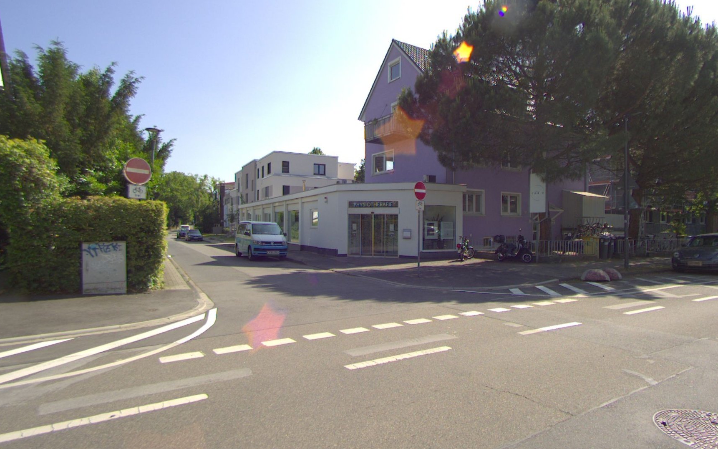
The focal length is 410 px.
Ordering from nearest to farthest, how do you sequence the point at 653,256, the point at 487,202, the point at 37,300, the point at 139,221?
the point at 37,300 < the point at 139,221 < the point at 653,256 < the point at 487,202

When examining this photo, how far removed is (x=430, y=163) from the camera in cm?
2323

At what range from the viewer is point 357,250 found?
20.9 metres

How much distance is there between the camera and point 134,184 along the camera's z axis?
9605 mm

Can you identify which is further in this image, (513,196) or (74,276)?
(513,196)

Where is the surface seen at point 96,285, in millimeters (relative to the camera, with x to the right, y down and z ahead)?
(-5453, 1218, 8467)

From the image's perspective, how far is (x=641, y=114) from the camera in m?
16.6

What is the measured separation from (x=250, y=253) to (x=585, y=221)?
21498mm

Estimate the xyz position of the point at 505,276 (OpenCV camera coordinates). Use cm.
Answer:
(437, 150, 1240)

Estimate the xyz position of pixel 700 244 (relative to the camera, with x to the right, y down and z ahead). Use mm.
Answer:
(12681, 713, 15508)

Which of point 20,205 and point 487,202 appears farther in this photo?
point 487,202

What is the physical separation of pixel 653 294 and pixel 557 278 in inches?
130

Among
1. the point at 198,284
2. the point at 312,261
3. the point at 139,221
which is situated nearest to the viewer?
the point at 139,221

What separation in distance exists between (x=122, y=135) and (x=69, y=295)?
26.5 ft

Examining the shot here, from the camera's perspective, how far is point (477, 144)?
16.3 metres

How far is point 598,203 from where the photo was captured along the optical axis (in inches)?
1114

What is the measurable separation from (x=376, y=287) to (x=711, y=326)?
632 cm

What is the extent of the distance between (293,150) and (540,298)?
45.0m

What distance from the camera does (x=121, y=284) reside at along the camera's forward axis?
868 centimetres

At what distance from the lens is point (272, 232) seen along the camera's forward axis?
20833 mm

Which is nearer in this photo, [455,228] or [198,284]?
[198,284]

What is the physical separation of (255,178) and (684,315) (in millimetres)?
54535

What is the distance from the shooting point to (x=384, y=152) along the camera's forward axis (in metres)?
29.6
